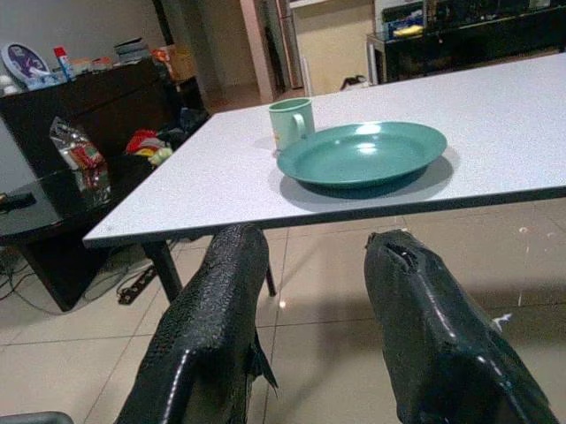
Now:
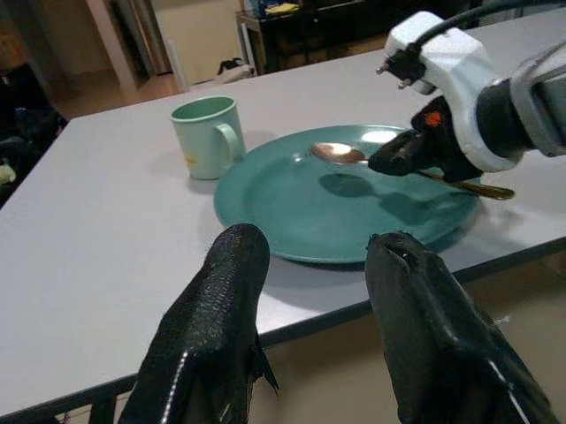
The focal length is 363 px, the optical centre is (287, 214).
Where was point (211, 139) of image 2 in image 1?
[289, 123]
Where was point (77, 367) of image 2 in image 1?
[184, 230]
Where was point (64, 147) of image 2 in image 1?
[204, 130]
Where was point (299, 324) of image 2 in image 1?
[303, 225]
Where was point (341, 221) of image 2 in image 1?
[358, 179]
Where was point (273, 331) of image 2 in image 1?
[288, 226]
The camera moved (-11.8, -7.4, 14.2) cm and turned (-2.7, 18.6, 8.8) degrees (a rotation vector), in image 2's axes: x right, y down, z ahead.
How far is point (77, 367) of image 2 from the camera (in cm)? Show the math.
Match in image 1: (184, 230)
Lens distortion: small
With the camera's turn undone = (184, 230) rotated by (2.7, -18.6, -8.8) degrees = (42, 242)
Disparity in y = 242 - 367 = -125 px
Pixels from centre = 242 - 214 = 28 px
Depth = (focal length × move down - pixels from centre × move ahead) / disparity = (363 × (-7.4) - 28 × 14.2) / (-125) = (-2686.2 - 397.6) / (-125) = -3083.8 / (-125) = 24.7 cm
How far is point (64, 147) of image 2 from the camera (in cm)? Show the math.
Match in image 1: (204, 130)
Lens distortion: small
With the camera's turn undone = (204, 130) rotated by (2.7, -18.6, -8.8) degrees = (47, 124)
Disparity in y = 124 - 147 = -23 px
Pixels from centre = 124 - 214 = -90 px
Depth = (focal length × move down - pixels from centre × move ahead) / disparity = (363 × (-7.4) - (-90) × 14.2) / (-23) = (-2686.2 - (-1278)) / (-23) = -1408.2 / (-23) = 61.2 cm
